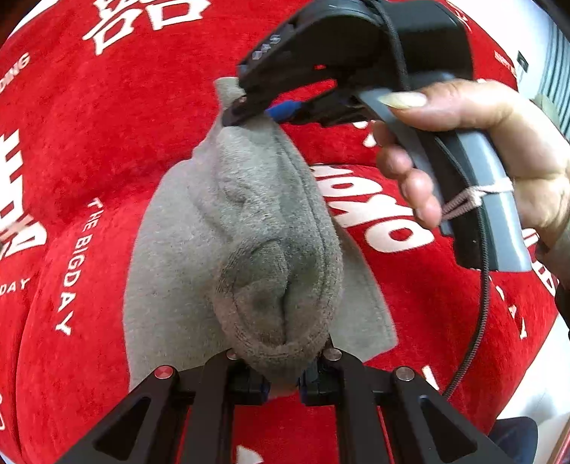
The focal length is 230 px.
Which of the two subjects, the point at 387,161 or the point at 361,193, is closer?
the point at 387,161

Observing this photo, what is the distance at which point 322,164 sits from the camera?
1.460 ft

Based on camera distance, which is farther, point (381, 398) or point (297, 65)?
point (297, 65)

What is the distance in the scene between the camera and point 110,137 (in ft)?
0.873

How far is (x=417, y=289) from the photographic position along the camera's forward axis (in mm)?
223

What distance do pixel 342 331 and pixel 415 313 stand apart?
88 millimetres

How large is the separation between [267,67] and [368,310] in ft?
0.644

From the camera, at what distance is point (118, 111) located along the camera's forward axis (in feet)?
0.836

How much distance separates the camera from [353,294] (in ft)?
0.654

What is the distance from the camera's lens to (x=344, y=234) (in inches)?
9.43

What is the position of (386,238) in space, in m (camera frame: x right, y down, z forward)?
(0.132, 0.007, 0.282)

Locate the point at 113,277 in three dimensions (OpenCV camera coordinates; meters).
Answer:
(-0.213, 0.051, 0.227)

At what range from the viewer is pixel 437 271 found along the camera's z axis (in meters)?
0.244

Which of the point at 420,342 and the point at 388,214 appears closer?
the point at 420,342

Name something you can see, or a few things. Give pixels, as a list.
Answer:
- small grey knit garment (261, 232)

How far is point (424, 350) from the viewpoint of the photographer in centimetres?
17.2

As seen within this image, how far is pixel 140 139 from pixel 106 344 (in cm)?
28.5

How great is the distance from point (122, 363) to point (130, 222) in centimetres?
22.7
